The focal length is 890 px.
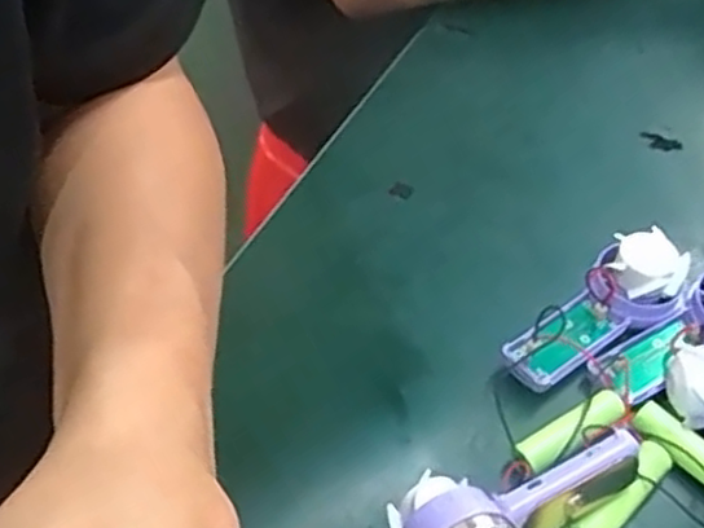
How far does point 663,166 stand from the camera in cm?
48.5

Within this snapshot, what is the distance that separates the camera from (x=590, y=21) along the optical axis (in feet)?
1.94

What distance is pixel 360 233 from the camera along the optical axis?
44.0 centimetres

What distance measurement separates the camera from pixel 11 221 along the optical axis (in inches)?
12.38

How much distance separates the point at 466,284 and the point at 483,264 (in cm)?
1.6

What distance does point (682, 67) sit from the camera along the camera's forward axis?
554 millimetres

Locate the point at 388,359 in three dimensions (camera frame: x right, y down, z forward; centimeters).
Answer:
(1.6, 4.2, 38.7)

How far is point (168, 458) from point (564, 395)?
0.22 meters

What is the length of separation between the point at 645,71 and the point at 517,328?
0.825ft

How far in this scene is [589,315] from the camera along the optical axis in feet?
1.30

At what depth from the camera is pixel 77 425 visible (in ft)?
0.68

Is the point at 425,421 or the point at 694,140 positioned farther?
the point at 694,140

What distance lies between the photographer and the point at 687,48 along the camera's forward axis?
1.878 ft

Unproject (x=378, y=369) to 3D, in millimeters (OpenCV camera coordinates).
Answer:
(12, 46, 385)

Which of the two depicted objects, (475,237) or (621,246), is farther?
(475,237)

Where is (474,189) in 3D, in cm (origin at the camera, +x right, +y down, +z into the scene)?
(6.5, -3.9, 47.0)

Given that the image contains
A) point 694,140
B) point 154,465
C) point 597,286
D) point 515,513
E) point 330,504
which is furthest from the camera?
point 694,140

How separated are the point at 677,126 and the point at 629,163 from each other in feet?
0.13

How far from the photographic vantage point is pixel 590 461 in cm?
32.2

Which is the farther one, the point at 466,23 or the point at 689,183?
the point at 466,23

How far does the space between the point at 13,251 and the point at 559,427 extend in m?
0.22

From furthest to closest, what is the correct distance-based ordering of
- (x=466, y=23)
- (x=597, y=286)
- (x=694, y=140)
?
(x=466, y=23) > (x=694, y=140) > (x=597, y=286)

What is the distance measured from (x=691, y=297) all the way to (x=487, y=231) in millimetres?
100
